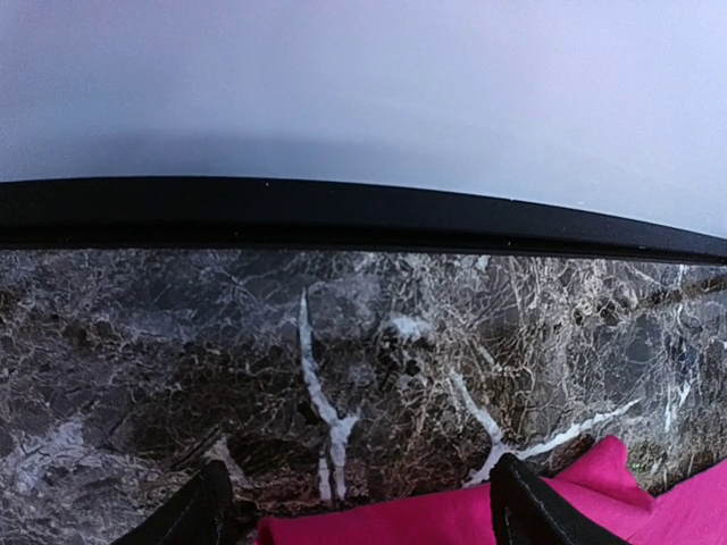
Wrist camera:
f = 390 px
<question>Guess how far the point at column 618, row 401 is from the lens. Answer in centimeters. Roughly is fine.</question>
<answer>16 cm</answer>
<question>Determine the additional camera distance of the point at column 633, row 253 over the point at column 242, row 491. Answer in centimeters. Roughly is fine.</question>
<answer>8 cm</answer>
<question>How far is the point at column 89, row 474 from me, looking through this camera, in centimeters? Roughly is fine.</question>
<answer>9 cm</answer>
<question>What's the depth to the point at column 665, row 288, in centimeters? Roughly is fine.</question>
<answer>20 cm</answer>
